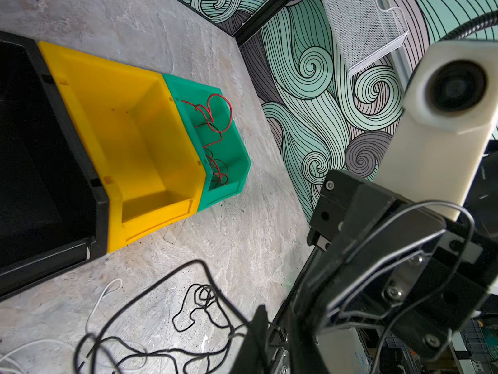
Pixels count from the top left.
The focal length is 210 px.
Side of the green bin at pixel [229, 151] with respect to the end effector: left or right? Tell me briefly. Confirmed: left.
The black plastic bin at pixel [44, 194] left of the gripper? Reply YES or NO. YES
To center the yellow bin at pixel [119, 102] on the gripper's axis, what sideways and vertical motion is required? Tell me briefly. Move 210mm left and 63mm up.
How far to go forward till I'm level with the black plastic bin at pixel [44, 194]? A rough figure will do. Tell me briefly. About 126mm.
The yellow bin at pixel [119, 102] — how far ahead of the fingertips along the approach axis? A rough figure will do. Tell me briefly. Around 244mm forward.
